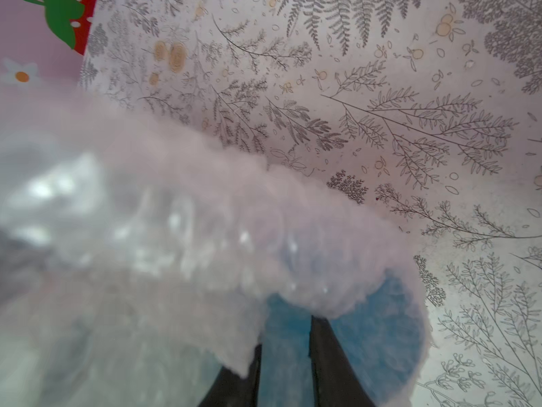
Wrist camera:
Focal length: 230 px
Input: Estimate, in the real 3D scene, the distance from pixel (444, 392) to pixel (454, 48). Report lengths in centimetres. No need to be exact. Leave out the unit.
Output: 29
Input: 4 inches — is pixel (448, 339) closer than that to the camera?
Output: nope
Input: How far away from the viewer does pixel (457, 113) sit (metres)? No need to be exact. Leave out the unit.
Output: 0.19
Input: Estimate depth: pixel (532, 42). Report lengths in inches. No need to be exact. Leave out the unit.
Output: 6
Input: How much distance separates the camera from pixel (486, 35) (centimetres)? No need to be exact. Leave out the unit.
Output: 17
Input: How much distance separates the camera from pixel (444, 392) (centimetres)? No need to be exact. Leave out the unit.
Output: 21
